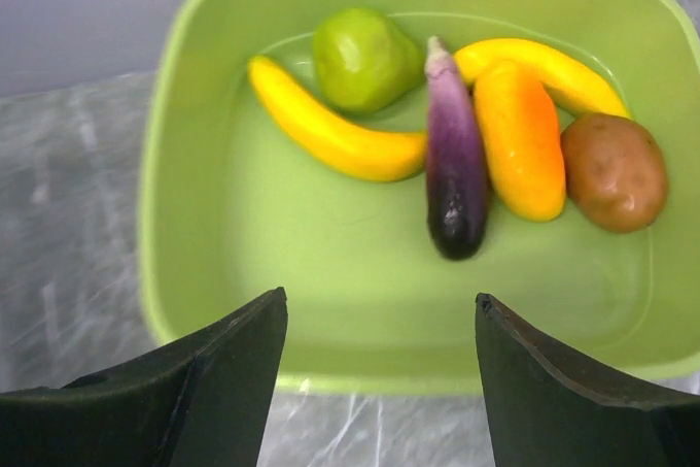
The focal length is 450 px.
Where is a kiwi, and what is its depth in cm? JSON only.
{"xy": [615, 170], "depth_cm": 29.9}
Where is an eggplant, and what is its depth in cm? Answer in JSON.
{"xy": [454, 165], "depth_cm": 30.2}
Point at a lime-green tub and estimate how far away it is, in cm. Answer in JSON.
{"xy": [156, 206], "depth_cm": 26.0}
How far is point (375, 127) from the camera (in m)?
0.355
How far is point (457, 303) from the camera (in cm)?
32.6
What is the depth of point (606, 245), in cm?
34.0
